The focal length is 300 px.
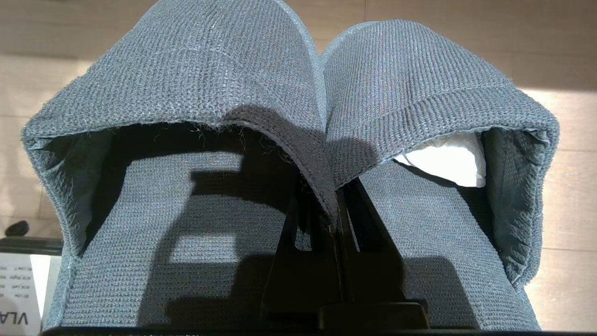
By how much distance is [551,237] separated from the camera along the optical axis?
56.8 cm

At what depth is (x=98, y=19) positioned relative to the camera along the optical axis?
1.960 feet

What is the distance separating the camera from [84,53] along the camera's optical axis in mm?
593

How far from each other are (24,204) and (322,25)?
67.6 cm

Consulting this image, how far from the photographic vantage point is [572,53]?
590 millimetres

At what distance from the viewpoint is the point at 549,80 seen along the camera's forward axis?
1.927ft

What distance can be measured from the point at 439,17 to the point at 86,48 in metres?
0.708

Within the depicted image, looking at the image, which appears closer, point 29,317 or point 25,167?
point 29,317

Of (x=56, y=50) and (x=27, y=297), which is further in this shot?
(x=56, y=50)

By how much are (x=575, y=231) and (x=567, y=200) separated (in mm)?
61

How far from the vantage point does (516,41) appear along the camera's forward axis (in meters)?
0.593

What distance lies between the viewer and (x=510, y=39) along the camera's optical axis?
1.946 feet

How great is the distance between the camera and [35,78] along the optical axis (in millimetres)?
590

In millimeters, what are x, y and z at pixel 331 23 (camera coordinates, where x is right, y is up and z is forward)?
(62, 290, 596)

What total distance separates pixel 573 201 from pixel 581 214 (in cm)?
2.8

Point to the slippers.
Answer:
(303,116)

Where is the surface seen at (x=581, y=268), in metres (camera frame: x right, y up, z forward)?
(0.533, -0.189, 0.564)
